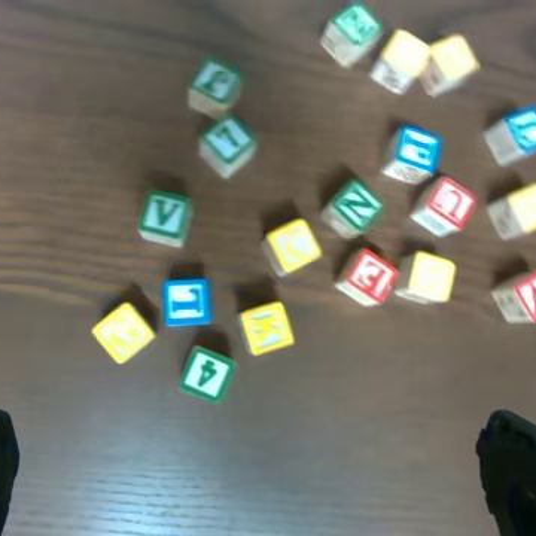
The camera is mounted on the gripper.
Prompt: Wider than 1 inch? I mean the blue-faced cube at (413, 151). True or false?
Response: true

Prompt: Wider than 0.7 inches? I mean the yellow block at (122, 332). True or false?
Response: true

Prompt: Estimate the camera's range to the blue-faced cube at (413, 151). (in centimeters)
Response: 36.2 centimeters

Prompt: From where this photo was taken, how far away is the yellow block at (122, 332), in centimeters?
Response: 32.1 centimeters

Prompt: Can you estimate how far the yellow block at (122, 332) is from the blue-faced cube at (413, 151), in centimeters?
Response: 24.9 centimeters

